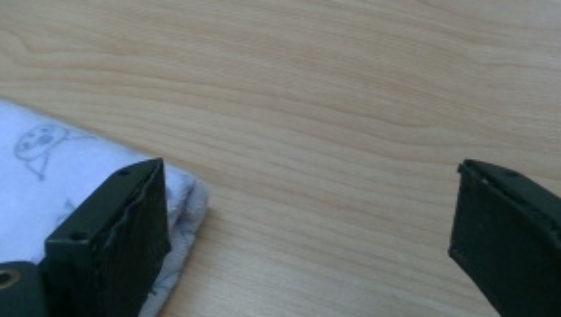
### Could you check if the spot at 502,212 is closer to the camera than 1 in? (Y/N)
N.

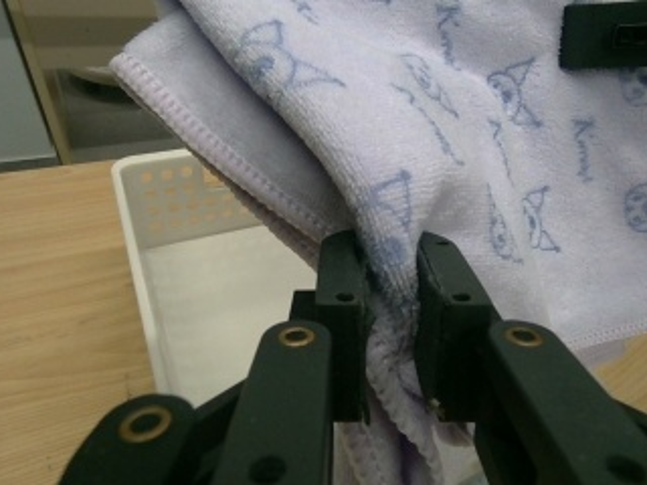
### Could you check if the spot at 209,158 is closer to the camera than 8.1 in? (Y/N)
Y.

